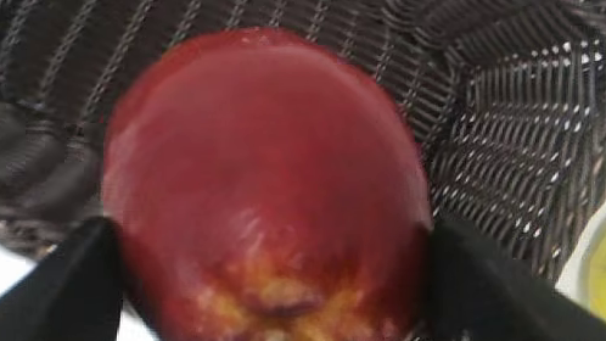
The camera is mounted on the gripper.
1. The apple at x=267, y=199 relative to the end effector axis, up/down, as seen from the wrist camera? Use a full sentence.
Looking through the wrist camera, the vertical separation between the gripper's forward line and the apple at x=267, y=199 is 2.5cm up.
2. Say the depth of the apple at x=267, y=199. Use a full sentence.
Looking through the camera, the apple at x=267, y=199 is about 9.6cm away.
